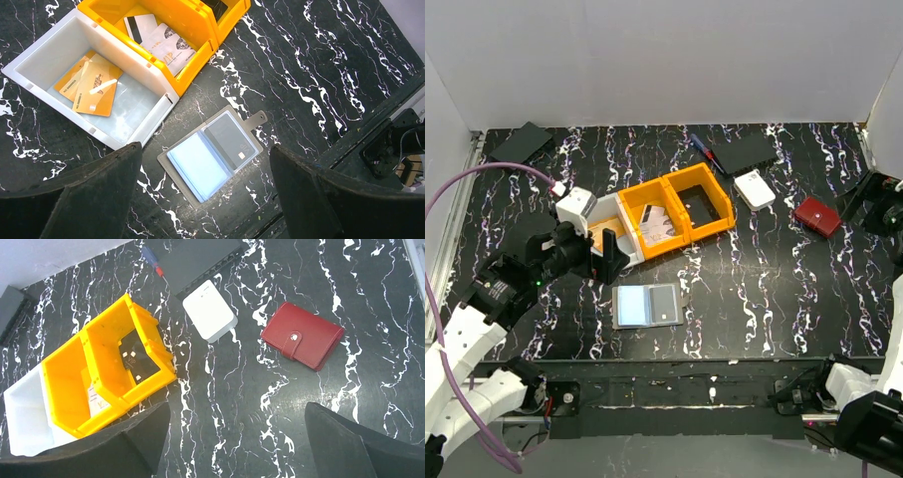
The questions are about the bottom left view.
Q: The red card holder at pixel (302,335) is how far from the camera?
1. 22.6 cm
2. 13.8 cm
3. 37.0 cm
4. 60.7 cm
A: 3
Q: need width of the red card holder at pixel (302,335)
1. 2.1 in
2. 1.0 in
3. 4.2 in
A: 3
